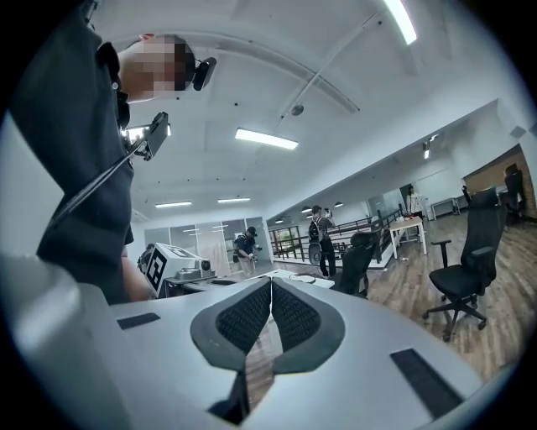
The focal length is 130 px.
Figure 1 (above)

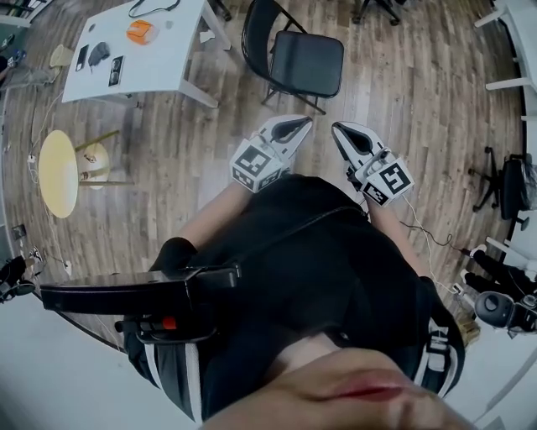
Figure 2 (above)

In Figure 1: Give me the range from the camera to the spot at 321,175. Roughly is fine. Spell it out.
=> Three hundred twenty-nine centimetres.
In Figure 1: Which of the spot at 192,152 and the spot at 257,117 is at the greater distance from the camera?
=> The spot at 192,152.
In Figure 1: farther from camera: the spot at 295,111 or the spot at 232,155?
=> The spot at 232,155.
